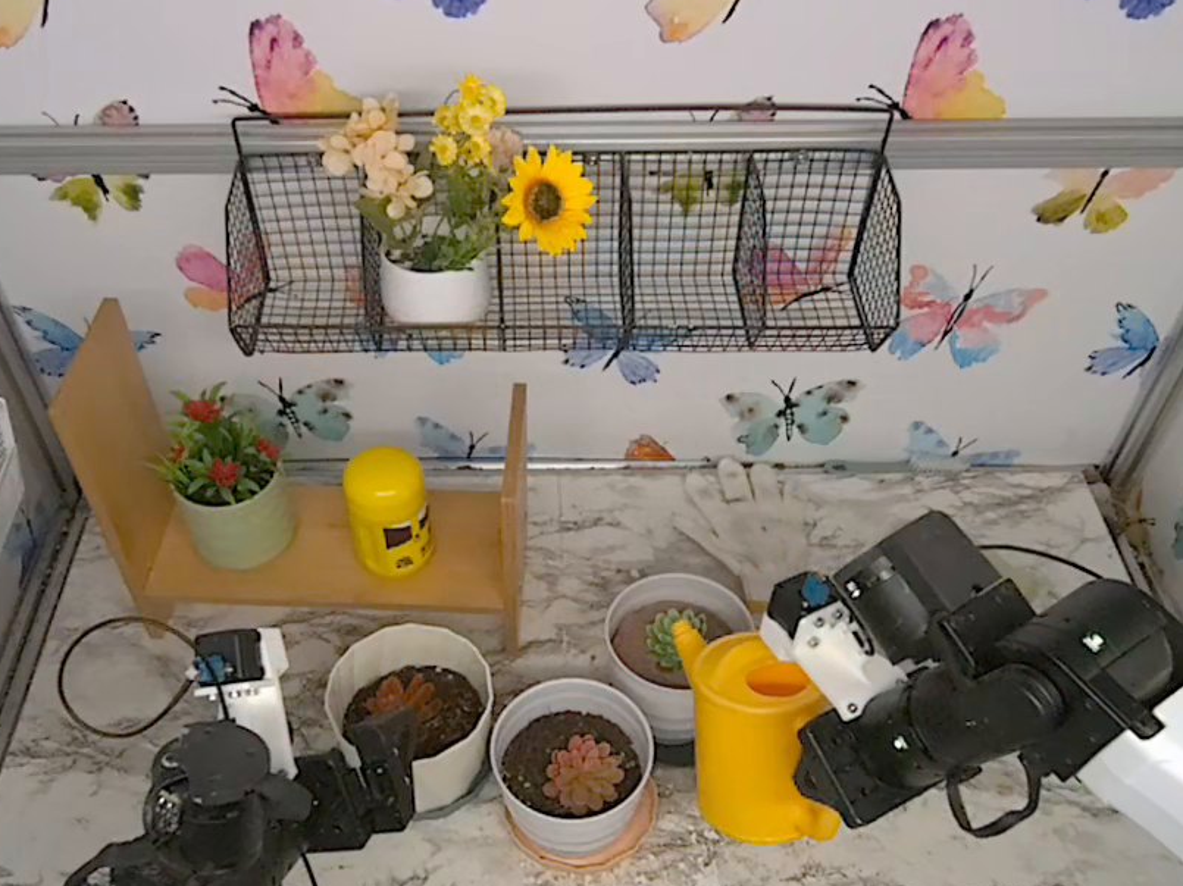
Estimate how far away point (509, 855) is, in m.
0.949
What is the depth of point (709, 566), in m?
1.153
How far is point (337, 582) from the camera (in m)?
1.037
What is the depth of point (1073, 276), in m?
1.062
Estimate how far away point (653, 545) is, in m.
1.175
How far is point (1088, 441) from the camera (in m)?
1.232
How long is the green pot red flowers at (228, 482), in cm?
18.3
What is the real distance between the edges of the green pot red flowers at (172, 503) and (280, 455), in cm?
10.4
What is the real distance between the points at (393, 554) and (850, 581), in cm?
52.2
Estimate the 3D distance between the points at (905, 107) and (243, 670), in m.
0.742
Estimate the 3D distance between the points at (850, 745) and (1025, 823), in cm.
11.3
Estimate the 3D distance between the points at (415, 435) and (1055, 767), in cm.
87.4
